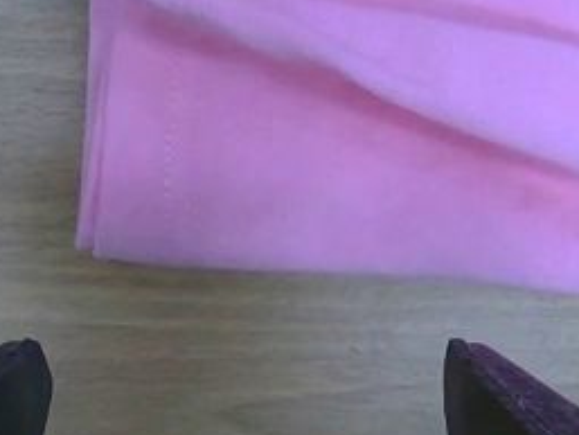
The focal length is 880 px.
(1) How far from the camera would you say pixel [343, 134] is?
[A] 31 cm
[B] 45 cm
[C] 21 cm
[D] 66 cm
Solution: C
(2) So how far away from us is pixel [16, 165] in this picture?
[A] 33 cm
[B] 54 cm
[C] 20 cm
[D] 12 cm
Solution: C
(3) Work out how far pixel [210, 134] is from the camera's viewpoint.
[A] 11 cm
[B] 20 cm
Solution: B
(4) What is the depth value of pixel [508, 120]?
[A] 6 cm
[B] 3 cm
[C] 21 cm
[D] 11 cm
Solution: C
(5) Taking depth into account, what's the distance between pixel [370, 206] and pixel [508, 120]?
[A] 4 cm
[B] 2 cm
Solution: A
